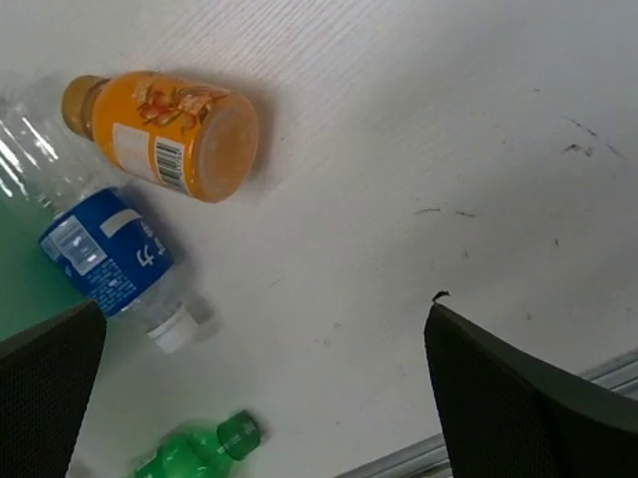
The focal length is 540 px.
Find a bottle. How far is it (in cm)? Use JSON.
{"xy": [182, 135], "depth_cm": 27.3}
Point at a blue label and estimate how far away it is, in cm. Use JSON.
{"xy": [106, 248], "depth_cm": 33.1}
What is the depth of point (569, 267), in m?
0.314
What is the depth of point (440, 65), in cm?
29.4
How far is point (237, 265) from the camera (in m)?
0.374
